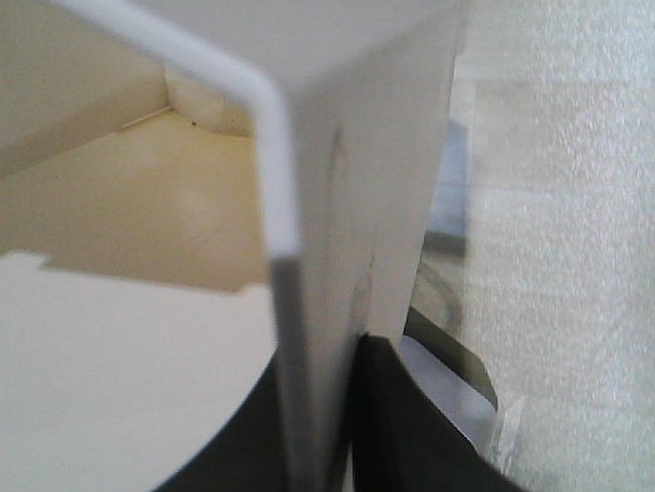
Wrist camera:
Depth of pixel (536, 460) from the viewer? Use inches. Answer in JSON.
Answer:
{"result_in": 30}
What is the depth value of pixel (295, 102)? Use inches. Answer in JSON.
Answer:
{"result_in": 3}
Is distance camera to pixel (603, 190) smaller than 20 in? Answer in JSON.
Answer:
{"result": false}
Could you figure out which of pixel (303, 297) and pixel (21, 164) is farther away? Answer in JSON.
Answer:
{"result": "pixel (21, 164)"}
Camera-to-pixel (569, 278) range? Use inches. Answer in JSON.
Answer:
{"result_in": 29}
